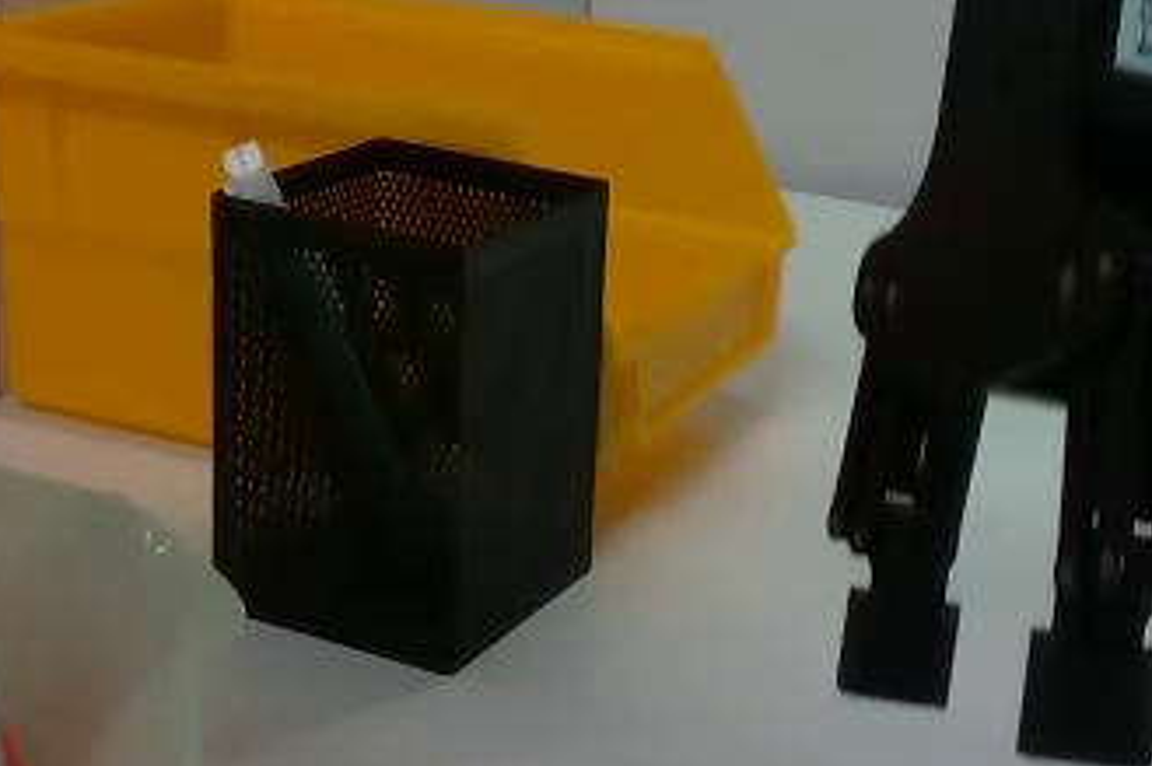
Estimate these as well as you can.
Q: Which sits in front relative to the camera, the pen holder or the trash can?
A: The pen holder.
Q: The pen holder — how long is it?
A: Approximately 13.5 centimeters.
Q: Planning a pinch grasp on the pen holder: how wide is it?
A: Approximately 9.6 centimeters.
